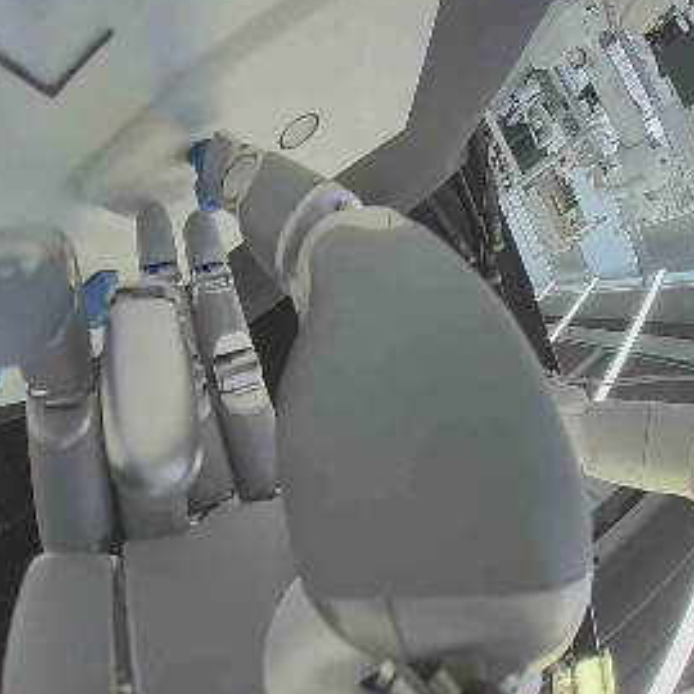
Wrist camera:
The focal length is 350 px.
Looking through the camera, the point at (147, 116) is about 8.7 centimeters away.
The estimated depth of the point at (561, 106) from the camera is 262.6 centimeters.
In the real scene, the point at (147, 145) and the point at (389, 101) are separated by 14.4 centimeters, point to point.
The distance from the camera to the point at (371, 165) is 27.4 centimeters.
The direct distance between the point at (561, 106) and the point at (371, 165) works out to 352.1 centimeters.
